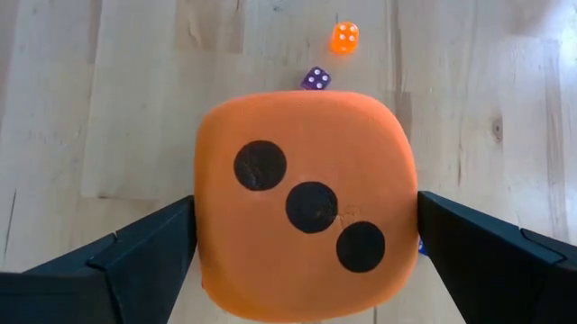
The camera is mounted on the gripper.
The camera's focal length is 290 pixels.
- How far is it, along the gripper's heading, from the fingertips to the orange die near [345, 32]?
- 96 mm
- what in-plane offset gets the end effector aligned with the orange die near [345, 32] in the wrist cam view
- 24 mm right, then 66 mm up
